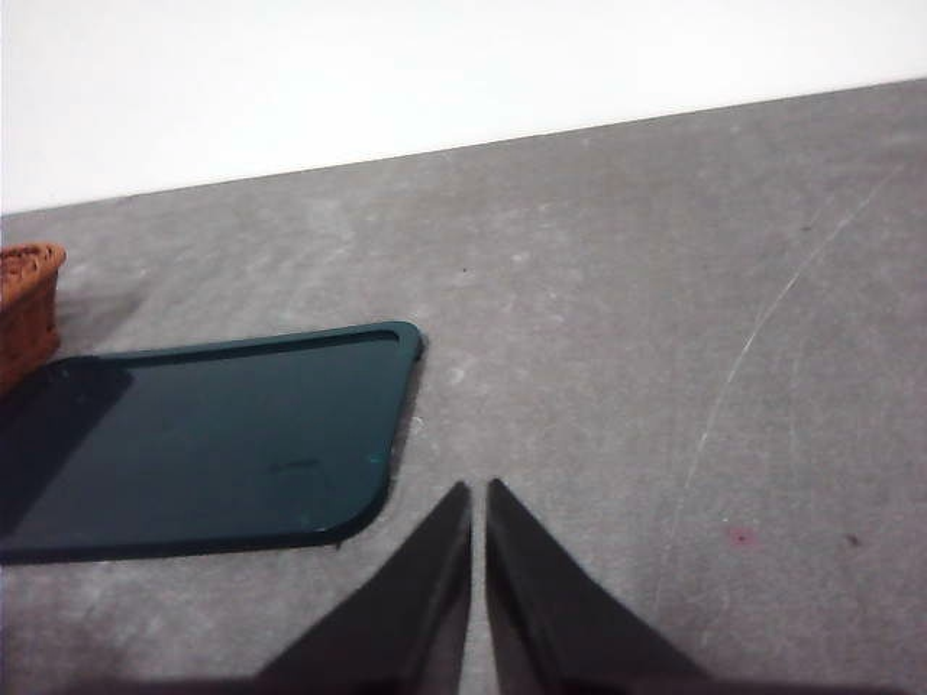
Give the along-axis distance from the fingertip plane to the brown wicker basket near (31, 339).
The brown wicker basket near (31, 339): 31.1 centimeters.
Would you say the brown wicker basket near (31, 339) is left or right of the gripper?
Should be left.
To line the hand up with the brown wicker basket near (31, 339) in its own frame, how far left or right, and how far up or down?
Shift 30.0 centimeters to the left and 8.4 centimeters down.
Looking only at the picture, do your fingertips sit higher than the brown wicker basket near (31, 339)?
No.
